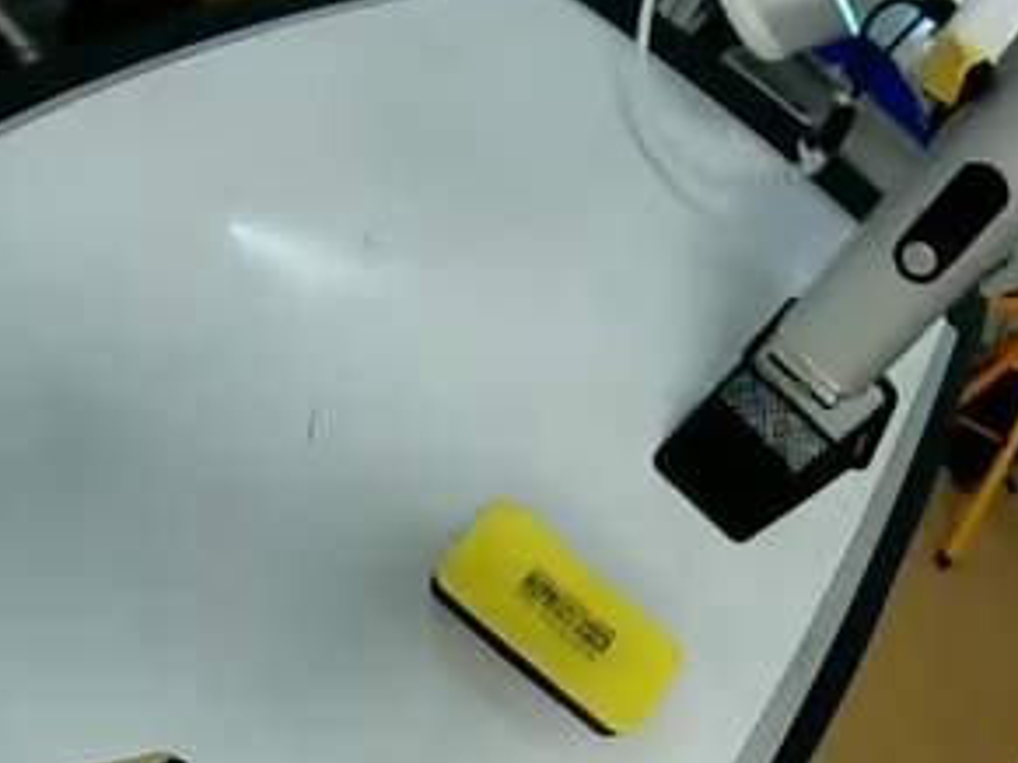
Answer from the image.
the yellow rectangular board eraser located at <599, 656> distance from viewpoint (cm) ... 31
